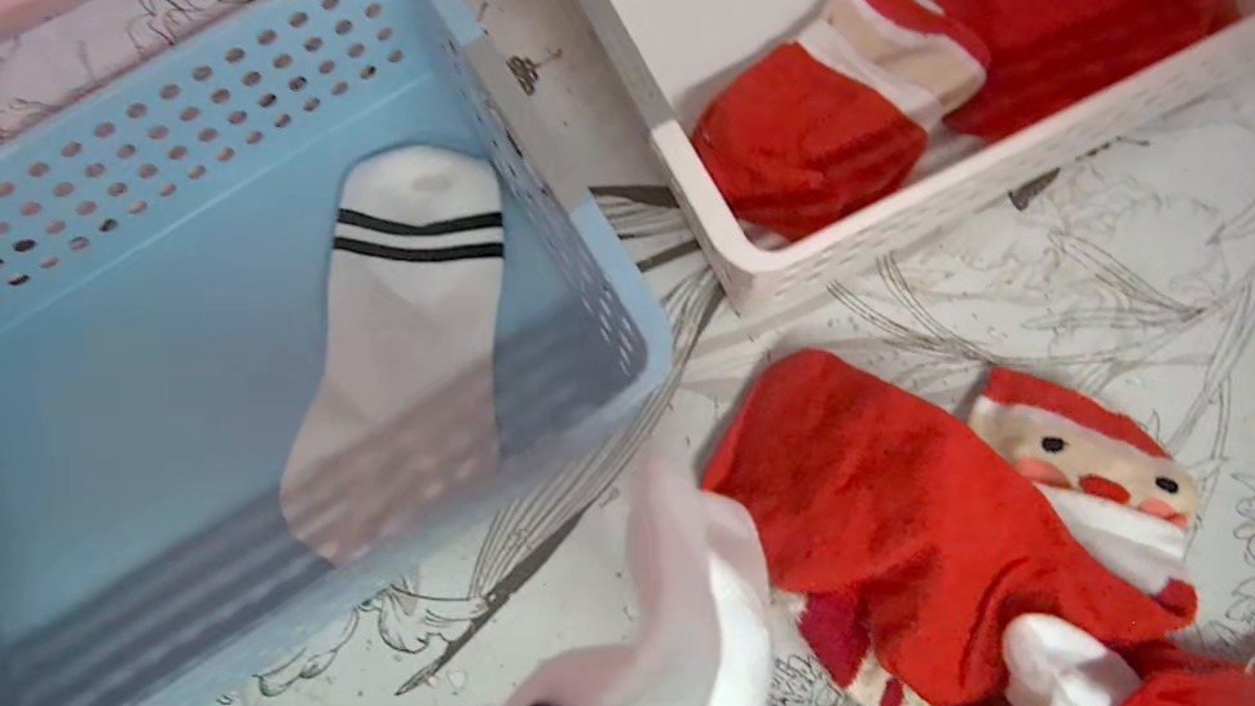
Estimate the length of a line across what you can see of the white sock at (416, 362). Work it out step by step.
Actual size ≈ 7.4 cm
Edges: (327, 343), (491, 378)
Size in the image = √((491 − 327)² + (378 − 343)²) = 168 px
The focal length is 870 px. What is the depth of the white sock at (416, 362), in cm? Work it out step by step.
Distance = focal length × actual size ÷ size in the image = 870 × 7.4 ÷ 168 = 38.3 cm
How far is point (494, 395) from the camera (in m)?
0.368
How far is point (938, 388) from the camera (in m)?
0.357
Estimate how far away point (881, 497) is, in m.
0.304
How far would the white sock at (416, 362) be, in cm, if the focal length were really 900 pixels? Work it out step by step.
Distance = focal length × actual size ÷ size in the image = 900 × 7.4 ÷ 168 = 39.6 cm
